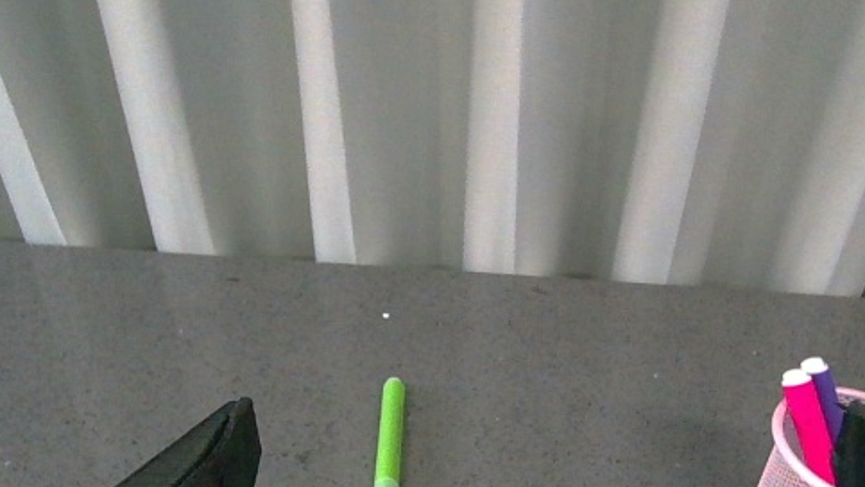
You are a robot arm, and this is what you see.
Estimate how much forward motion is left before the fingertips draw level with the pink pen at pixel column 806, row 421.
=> approx. 20.6 cm
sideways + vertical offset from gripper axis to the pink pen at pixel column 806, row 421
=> right by 16.5 cm; down by 18.0 cm
